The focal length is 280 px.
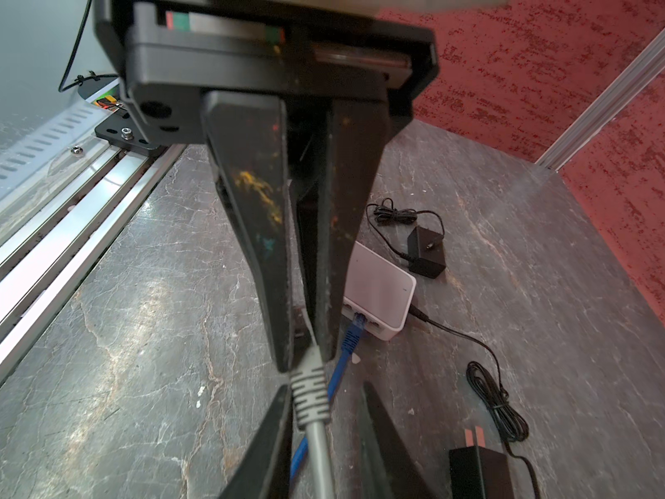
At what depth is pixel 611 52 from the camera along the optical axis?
54.8cm

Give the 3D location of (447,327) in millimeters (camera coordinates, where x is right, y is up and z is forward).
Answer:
(122, -77, 306)

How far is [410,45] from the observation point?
0.092 m

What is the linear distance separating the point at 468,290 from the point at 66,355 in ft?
1.258

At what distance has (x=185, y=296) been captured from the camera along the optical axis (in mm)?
236

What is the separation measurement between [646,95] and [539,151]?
182mm

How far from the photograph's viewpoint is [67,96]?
322mm

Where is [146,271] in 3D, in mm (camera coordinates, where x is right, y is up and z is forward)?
(-162, -18, 238)

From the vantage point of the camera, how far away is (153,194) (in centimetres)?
28.5

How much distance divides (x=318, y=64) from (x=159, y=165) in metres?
0.304

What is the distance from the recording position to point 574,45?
21.45 inches

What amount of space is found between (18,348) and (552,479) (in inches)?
16.48

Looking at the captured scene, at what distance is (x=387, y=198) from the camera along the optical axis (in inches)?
15.93

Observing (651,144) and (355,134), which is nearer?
(355,134)

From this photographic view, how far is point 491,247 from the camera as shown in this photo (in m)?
0.416

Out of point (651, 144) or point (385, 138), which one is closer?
point (385, 138)

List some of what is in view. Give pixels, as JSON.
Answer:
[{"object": "blue cable", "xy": [352, 337]}]
